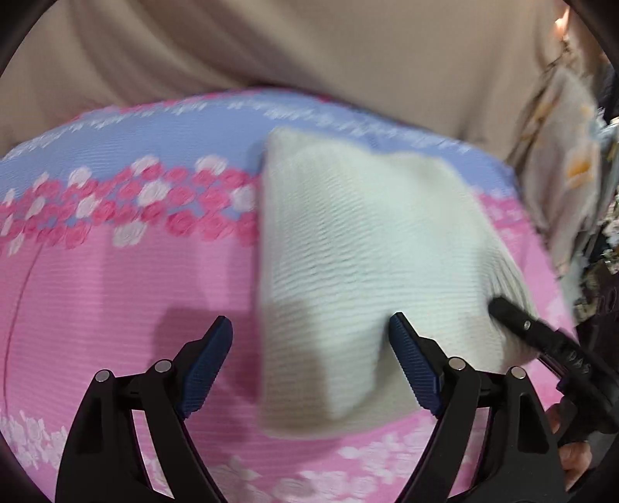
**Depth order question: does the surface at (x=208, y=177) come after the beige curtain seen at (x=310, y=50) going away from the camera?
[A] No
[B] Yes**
A

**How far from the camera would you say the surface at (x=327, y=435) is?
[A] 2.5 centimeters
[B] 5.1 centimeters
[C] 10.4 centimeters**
C

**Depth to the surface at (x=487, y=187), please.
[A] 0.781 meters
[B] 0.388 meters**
B

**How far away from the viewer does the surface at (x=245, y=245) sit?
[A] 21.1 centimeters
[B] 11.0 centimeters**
A

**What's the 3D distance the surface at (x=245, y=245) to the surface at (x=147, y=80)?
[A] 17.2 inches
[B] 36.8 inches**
A

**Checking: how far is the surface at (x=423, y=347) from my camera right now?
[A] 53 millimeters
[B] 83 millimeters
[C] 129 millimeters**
B

